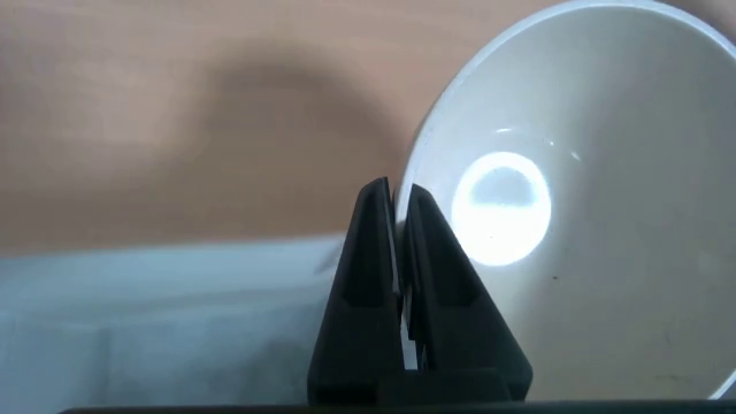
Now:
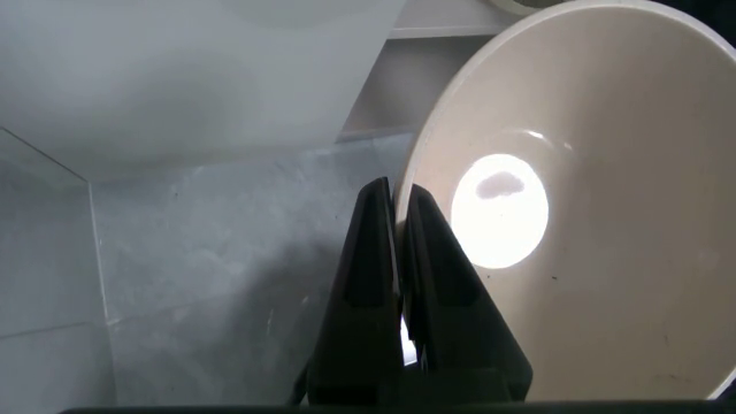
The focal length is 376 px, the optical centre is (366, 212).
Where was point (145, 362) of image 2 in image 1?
out of view
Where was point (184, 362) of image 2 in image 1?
out of view
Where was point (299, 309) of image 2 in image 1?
out of view
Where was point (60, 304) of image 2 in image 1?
out of view
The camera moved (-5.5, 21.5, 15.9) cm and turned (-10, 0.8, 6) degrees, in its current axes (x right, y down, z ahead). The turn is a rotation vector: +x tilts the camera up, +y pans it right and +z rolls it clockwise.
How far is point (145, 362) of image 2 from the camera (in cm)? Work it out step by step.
Same point in image 1: out of view, so can't triangulate
Estimated depth ≈ 63.6 cm
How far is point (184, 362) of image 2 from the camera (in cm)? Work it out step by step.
Same point in image 1: out of view, so can't triangulate
Estimated depth ≈ 65.3 cm
